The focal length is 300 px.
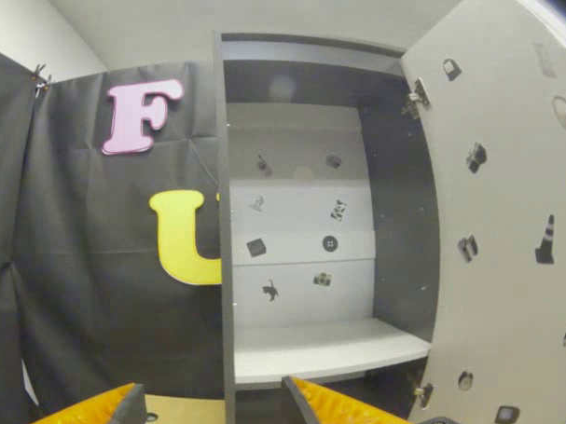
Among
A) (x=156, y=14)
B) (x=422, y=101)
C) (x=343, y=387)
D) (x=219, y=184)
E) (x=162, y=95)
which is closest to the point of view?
(x=219, y=184)

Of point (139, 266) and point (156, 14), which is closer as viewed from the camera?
point (139, 266)

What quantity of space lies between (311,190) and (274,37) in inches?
16.39

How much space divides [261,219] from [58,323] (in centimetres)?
80.1

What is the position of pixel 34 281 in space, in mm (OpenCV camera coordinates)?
(-840, 265, 730)

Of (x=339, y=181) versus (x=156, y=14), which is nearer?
(x=339, y=181)

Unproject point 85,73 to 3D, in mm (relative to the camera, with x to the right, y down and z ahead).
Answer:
(-1479, -1338, 1761)

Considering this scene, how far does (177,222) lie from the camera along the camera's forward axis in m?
0.845

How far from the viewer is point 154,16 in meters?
1.824

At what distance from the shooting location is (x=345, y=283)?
0.721m

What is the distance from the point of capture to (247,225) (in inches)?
27.79

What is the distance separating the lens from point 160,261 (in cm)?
81.6

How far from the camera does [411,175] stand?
0.572 metres

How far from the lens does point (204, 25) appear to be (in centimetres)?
197.5

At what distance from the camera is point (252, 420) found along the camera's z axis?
0.494m

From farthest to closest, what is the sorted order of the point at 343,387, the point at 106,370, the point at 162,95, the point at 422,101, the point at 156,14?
the point at 156,14 → the point at 162,95 → the point at 106,370 → the point at 343,387 → the point at 422,101

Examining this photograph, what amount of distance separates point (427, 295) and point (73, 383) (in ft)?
3.738

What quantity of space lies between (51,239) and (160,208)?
416mm

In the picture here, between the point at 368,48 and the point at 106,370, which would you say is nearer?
the point at 368,48

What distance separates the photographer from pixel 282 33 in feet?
1.554

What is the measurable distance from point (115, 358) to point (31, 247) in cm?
53.5

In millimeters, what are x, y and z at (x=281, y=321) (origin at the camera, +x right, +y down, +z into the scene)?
(5, 303, 686)

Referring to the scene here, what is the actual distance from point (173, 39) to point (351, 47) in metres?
2.324
